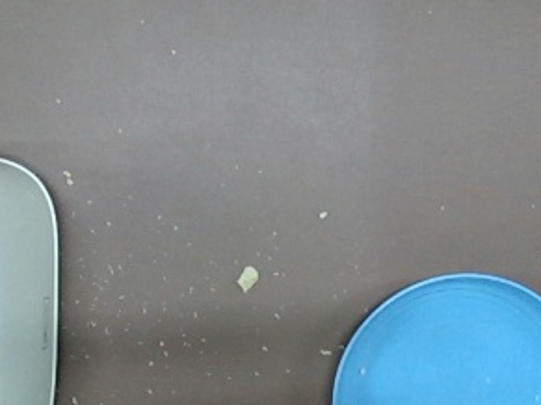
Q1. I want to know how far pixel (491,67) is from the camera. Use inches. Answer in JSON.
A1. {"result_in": 21.9}

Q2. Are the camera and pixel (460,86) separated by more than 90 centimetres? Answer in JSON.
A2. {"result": false}

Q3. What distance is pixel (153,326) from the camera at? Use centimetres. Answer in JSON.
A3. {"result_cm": 55.0}

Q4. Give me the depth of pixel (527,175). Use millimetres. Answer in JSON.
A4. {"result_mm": 559}

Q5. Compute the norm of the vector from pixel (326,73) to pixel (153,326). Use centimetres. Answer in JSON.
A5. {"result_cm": 23.2}

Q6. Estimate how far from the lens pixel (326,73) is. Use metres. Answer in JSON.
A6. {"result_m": 0.551}

